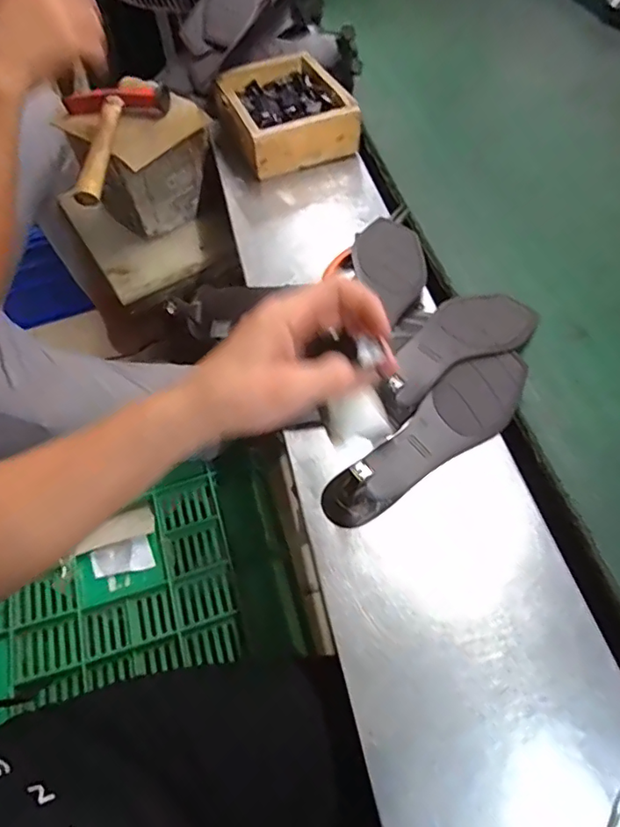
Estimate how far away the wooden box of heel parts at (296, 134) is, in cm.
74.6
